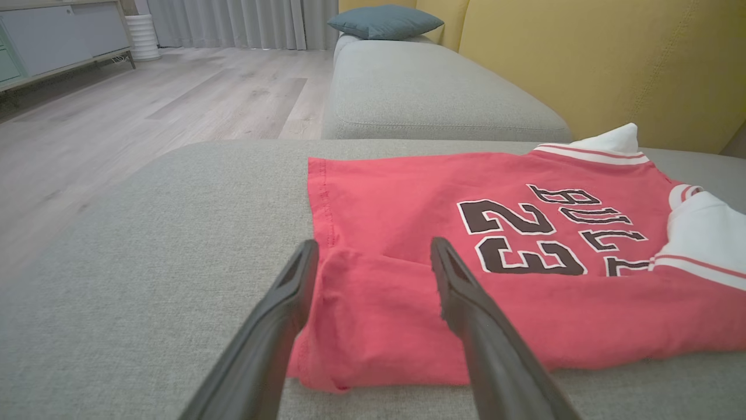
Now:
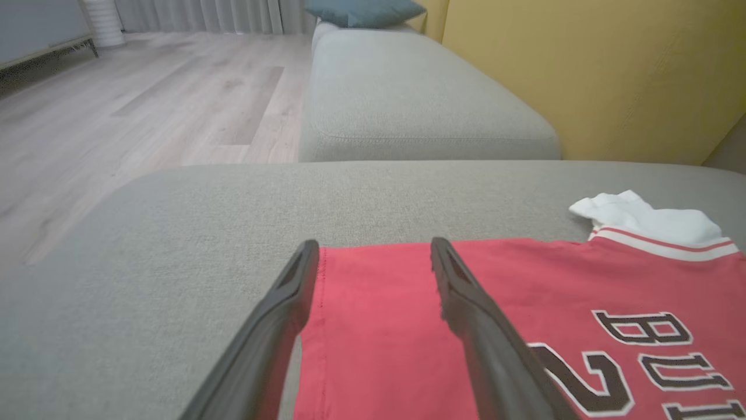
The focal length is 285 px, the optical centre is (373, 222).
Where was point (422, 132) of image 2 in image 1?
[437, 120]
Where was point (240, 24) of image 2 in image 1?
[266, 41]
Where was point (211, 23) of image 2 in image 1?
[240, 40]
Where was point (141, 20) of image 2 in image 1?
[175, 36]
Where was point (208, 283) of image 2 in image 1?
[244, 213]
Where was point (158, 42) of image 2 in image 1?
[190, 56]
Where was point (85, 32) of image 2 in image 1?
[125, 45]
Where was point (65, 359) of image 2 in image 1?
[120, 261]
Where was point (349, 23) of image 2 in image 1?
[370, 34]
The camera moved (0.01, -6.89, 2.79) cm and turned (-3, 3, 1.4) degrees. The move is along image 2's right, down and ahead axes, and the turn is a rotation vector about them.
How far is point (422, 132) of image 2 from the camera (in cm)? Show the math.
In image 1: (437, 120)
Lens distortion: small
With the camera's turn undone = (437, 120) rotated by (3, -3, -1.4) degrees = (420, 103)
Shift in y = 103 - 132 = -29 px
Pixels from centre = 103 - 222 = -119 px
Depth = (focal length * move down - pixels from centre * move ahead) / shift = (285 * (-6.89) - (-119) * 2.79) / (-29) = (-1963.65 - (-332.01)) / (-29) = -1631.64 / (-29) = 56.3 cm
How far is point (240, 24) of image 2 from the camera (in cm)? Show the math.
In image 1: (266, 41)
Lens distortion: small
With the camera's turn undone = (266, 41) rotated by (3, -3, -1.4) degrees = (239, 18)
Shift in y = 18 - 24 = -6 px, too small to triangulate
Estimated depth: about 297.7 cm
